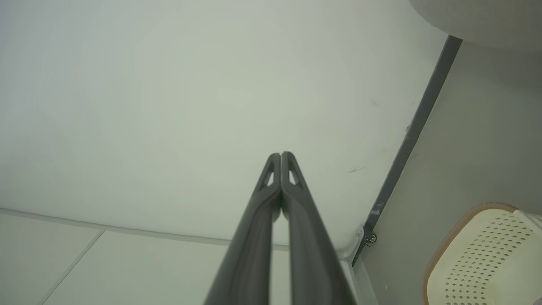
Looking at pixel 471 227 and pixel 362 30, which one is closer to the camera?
pixel 471 227

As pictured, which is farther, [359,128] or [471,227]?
[359,128]

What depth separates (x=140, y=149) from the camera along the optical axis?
820 mm

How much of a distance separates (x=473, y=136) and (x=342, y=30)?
475 millimetres

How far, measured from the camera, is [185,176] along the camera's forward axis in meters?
0.885

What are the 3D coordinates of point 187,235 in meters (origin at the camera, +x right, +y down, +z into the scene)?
(-0.433, 0.341, 1.078)

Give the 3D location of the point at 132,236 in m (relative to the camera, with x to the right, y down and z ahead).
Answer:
(-0.676, 0.325, 1.003)

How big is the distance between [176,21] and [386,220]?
108.2cm

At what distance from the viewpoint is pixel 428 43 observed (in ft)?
2.027

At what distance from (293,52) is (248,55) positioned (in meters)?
0.137

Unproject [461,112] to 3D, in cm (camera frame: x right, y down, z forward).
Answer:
(56.7, -16.9, 61.0)

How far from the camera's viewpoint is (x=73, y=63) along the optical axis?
0.647 m

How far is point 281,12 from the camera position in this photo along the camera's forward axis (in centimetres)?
58.1

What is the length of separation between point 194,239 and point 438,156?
108.3 cm

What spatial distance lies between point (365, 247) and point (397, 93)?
0.784m

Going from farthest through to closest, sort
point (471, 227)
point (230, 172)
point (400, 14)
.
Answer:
point (230, 172) > point (400, 14) > point (471, 227)

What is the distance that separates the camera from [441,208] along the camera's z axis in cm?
65.8

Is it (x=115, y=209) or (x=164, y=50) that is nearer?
(x=164, y=50)

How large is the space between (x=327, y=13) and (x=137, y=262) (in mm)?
1169

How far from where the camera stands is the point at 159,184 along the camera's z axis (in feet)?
2.987

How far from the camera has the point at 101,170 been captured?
876mm

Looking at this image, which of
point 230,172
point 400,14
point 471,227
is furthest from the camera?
point 230,172

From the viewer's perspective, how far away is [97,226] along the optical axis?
3.347 feet
